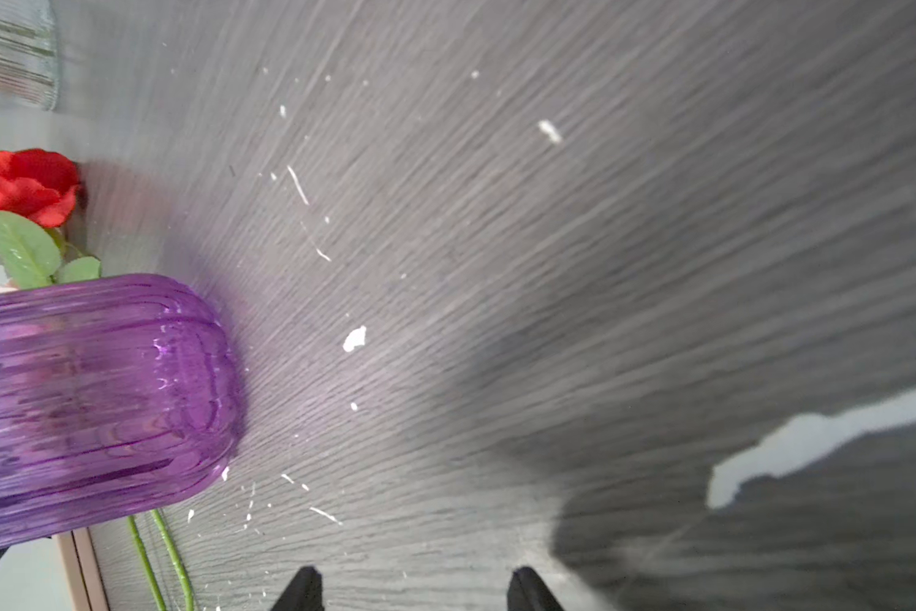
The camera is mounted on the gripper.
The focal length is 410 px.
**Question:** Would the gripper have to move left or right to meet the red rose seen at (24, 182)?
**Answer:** left

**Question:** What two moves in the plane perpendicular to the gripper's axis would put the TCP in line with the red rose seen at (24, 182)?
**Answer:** 10.8in left / 2.3in up

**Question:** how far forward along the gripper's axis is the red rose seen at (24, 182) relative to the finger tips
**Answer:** roughly 9.6in

